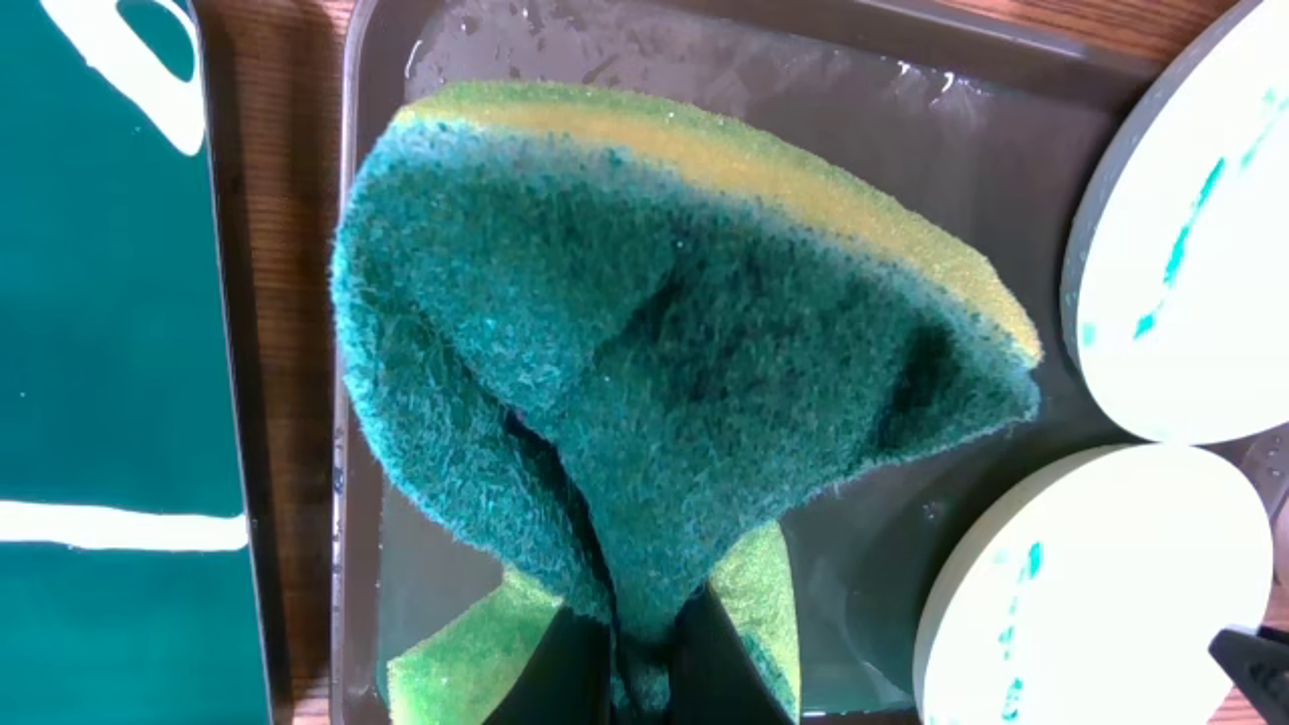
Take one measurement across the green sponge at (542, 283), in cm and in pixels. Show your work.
True size ≈ 6.2 cm
Edges: (360, 169), (851, 479)
Size in pixels = √((851 - 360)² + (479 - 169)²) = 581 px
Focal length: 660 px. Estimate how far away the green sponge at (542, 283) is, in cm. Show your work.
Distance = focal length · true size / size in pixels = 660 · 6.2 / 581 = 7.0 cm
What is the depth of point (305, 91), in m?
0.174
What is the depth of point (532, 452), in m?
0.076
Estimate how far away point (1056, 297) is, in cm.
25.0
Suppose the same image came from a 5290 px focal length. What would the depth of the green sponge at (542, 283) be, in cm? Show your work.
Distance = focal length · true size / size in pixels = 5290 · 6.2 / 581 = 56.5 cm
